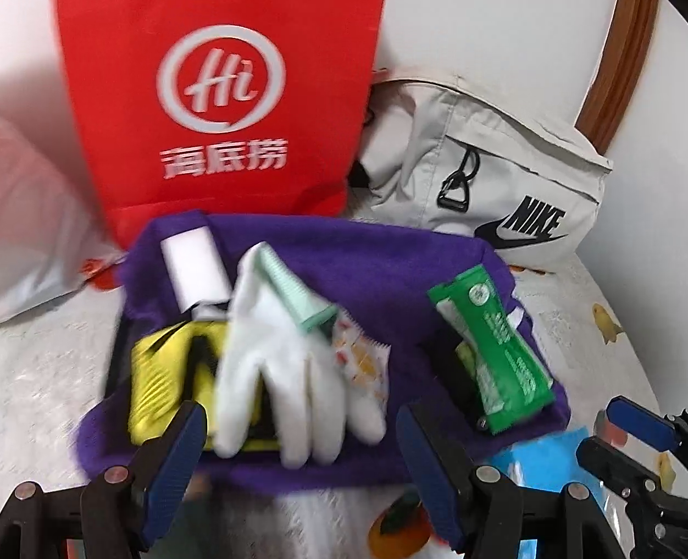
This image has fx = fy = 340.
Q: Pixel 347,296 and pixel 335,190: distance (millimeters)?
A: 100 millimeters
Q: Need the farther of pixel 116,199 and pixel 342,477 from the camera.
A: pixel 116,199
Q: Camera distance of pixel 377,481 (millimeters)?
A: 174 millimeters
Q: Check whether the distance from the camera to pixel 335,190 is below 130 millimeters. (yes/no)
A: no
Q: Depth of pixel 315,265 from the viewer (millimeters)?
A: 300 millimeters
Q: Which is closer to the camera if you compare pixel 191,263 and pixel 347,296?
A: pixel 191,263
